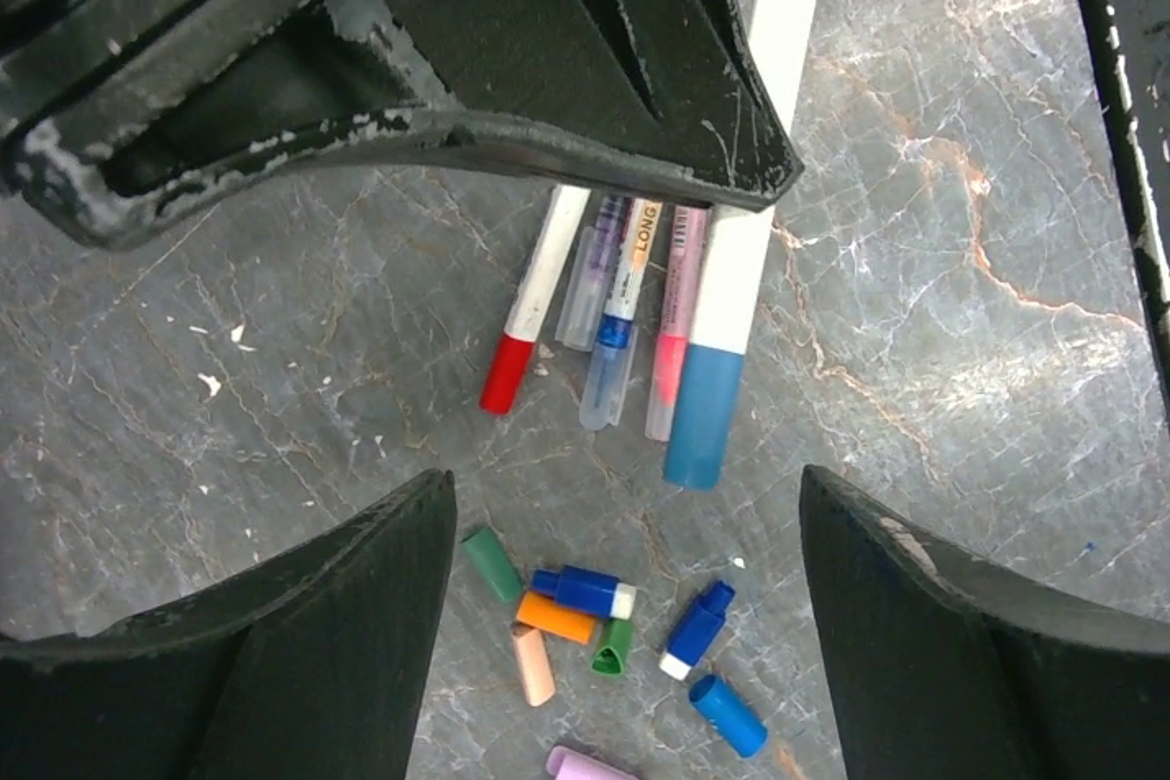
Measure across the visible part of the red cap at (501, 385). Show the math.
Real span: about 2.9 cm
Opposite edges: (492, 413), (518, 340)
Apparent span = sqrt((518 - 492)^2 + (413 - 340)^2) = 77 px
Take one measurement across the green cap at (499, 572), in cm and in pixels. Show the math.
Real span: about 3.1 cm
Opposite edges: (474, 534), (517, 598)
Apparent span = sqrt((517 - 474)^2 + (598 - 534)^2) = 77 px
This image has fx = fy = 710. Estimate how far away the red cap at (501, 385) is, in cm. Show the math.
Depth = focal length * real span / apparent span = 710 * 2.9 / 77 = 26.7 cm
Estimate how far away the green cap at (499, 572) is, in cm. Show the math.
Depth = focal length * real span / apparent span = 710 * 3.1 / 77 = 28.6 cm
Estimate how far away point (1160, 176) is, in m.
0.236
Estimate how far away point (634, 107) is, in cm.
11.9
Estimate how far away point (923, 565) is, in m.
0.093
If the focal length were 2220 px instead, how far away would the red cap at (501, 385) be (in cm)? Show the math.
Depth = focal length * real span / apparent span = 2220 * 2.9 / 77 = 83.6 cm
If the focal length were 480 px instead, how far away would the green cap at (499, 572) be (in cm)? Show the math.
Depth = focal length * real span / apparent span = 480 * 3.1 / 77 = 19.3 cm
